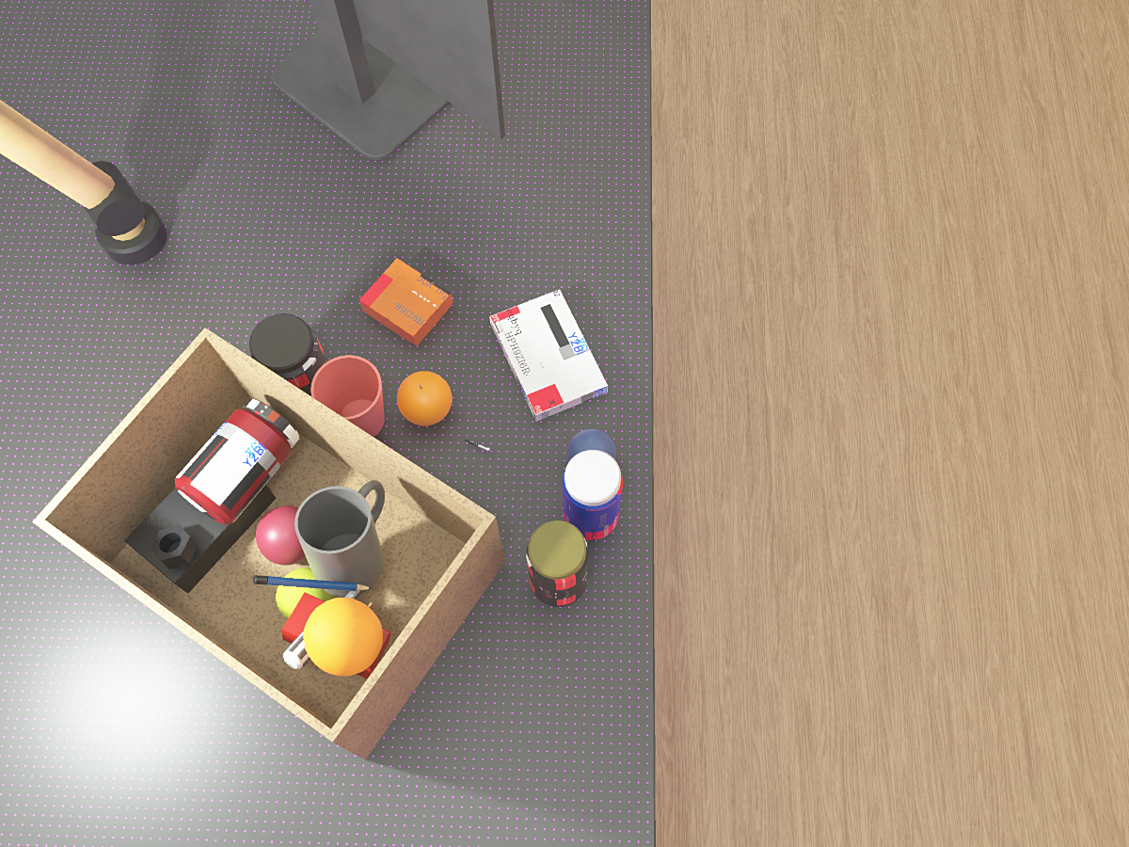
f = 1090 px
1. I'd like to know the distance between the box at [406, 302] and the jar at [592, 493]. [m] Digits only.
0.38
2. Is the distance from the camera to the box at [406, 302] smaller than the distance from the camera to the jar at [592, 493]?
no
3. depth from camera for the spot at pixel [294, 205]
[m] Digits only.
1.42
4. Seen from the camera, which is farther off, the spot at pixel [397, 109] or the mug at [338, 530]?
spot at pixel [397, 109]
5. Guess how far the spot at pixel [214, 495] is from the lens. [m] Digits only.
1.15
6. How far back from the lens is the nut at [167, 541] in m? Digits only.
1.19
